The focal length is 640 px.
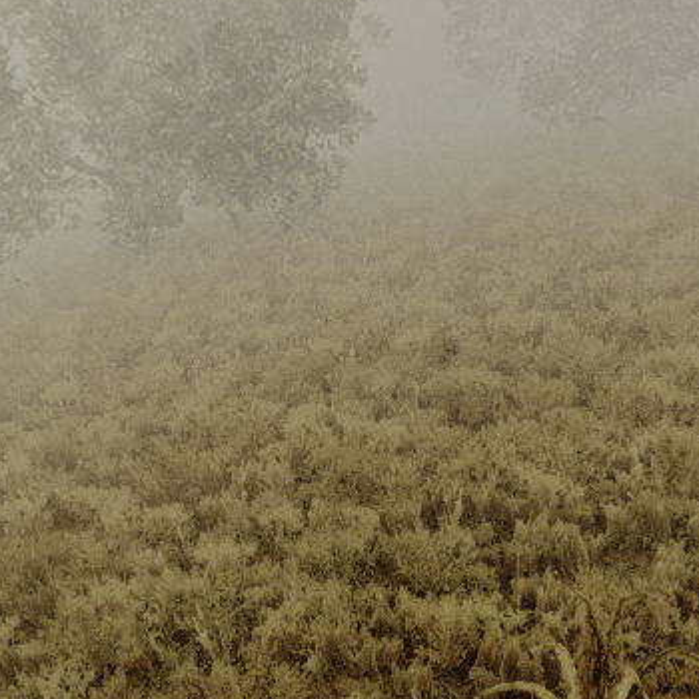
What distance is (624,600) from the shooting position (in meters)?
2.31

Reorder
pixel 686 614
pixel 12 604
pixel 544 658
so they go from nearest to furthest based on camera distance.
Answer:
pixel 544 658 → pixel 686 614 → pixel 12 604

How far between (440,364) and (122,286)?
9.55 meters

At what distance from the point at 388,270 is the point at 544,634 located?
32.7 ft

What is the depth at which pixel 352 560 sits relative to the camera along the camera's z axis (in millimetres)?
4957

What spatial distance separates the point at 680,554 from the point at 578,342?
14.1 ft

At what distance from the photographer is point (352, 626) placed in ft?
14.7

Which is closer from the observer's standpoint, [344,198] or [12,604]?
[12,604]

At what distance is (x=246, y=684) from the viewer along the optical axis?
3.77m

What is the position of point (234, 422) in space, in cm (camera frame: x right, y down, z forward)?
(-143, 92, 768)

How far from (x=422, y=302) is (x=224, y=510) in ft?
19.4

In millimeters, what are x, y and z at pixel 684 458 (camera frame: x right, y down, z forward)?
(2908, 1000, 5892)

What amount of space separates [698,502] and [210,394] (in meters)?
5.93

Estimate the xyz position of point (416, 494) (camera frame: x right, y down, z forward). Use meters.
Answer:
(0.63, 1.42, 6.13)

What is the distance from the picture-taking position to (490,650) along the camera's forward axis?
4189 millimetres

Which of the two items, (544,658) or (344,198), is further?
(344,198)

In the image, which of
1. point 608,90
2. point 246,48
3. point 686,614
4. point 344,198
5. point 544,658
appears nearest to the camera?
point 544,658

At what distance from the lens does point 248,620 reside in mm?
5019

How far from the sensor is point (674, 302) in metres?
9.56

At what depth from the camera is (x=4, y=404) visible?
910 centimetres

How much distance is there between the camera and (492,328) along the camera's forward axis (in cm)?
1027

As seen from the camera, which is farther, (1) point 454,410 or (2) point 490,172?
(2) point 490,172

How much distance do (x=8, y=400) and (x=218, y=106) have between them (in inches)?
380
